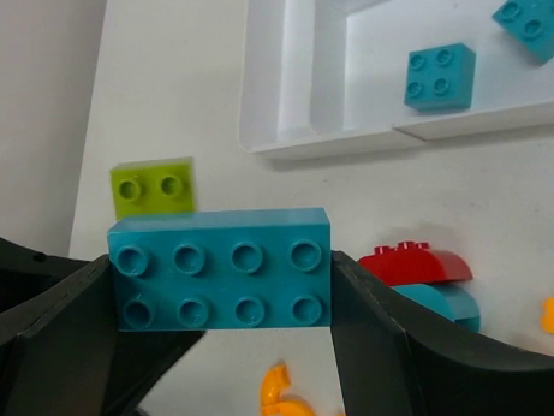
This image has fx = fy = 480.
Q: Is the teal brick near (219, 285) nearer to the point the photo was taken from than the red brick near (413, 263)? Answer yes or no.
A: Yes.
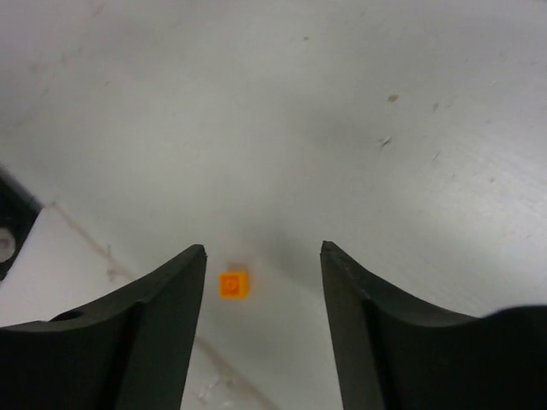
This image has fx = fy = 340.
Q: Is the tabletop near (282, 102) nearer to the point the photo was taken from than the spot at pixel (496, 102)? Answer yes or no.
A: No.
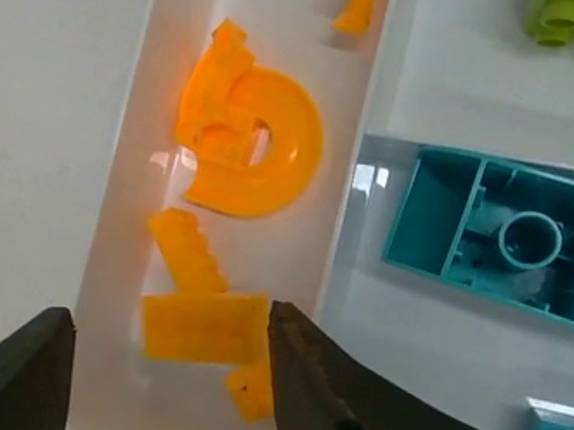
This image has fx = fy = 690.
Q: Is the spot at pixel (404, 101) nearer to the point the photo was taken from than the teal brick near (529, 241)? Answer yes or no.
A: No.
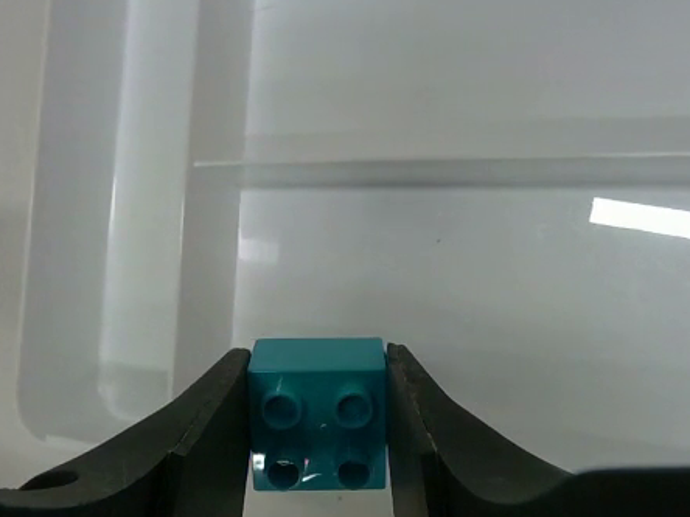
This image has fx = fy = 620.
Q: Is the spot at pixel (451, 337) nearer to the point the photo was taken from than the teal lego near (319, 415)? Answer yes or no.
A: No.
